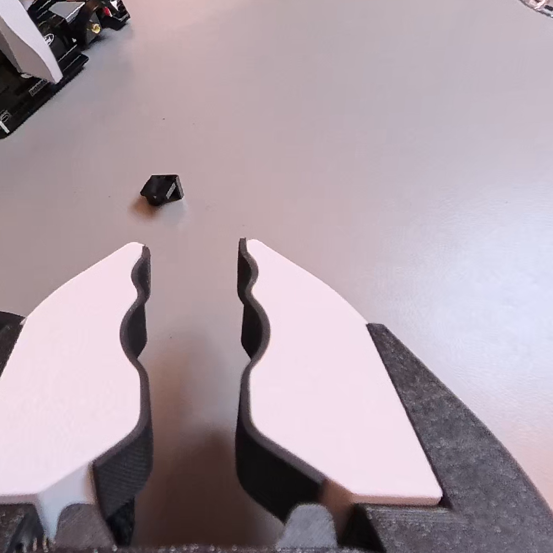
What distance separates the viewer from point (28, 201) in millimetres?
206

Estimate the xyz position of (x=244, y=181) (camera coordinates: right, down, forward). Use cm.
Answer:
(-1.7, -4.5, 20.9)

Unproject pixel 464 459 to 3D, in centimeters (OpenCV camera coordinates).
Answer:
(2.7, 2.8, 7.4)

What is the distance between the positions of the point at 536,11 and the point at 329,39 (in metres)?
0.102

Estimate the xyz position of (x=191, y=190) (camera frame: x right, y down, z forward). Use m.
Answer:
(-0.042, -0.042, 0.208)

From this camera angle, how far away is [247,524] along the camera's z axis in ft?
0.481

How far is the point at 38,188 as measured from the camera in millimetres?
209

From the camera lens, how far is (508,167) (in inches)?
8.28

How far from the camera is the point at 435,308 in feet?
0.594

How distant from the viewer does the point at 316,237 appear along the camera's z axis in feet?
0.642

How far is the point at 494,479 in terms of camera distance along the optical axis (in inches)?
2.81

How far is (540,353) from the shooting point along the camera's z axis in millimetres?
174

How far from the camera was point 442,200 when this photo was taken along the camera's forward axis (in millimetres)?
203
